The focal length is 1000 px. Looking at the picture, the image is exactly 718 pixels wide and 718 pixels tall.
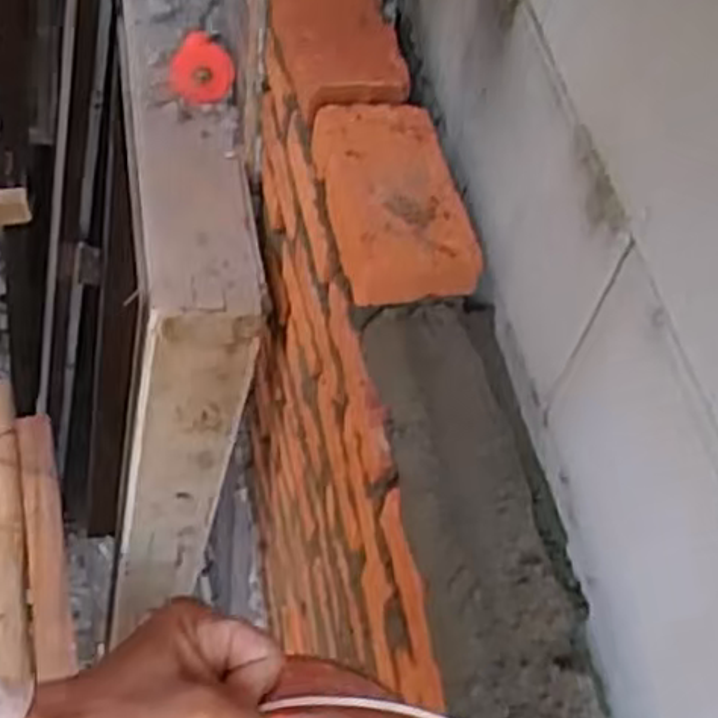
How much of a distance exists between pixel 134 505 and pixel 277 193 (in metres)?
0.54

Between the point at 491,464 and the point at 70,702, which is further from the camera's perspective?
the point at 491,464

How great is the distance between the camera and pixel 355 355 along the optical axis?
2.822 feet

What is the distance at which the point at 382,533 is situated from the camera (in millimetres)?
812

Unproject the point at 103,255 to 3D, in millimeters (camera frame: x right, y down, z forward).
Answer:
(-498, -200, 1930)

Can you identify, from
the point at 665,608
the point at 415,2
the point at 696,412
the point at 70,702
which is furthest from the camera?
the point at 415,2

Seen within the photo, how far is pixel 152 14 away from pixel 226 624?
3.924 ft

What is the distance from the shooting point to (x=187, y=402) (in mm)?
1302

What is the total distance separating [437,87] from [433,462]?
0.46 meters

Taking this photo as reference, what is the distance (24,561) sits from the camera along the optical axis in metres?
1.53

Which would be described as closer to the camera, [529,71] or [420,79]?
[529,71]

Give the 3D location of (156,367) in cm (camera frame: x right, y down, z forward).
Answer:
(-25.0, 1.1, 121.8)

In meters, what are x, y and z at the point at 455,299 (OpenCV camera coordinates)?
(0.082, -0.051, 0.891)

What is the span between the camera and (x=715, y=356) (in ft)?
1.87

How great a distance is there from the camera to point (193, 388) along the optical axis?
127.4 centimetres

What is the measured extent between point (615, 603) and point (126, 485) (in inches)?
33.94

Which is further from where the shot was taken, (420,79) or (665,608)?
(420,79)

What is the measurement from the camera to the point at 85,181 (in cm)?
184.5

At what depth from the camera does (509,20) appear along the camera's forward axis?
32.47 inches

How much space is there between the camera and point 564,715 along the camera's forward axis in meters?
0.66

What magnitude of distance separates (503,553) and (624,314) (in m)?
0.19

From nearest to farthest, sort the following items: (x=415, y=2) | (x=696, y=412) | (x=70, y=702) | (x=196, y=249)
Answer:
(x=70, y=702) < (x=696, y=412) < (x=415, y=2) < (x=196, y=249)

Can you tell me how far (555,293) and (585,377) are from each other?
71mm
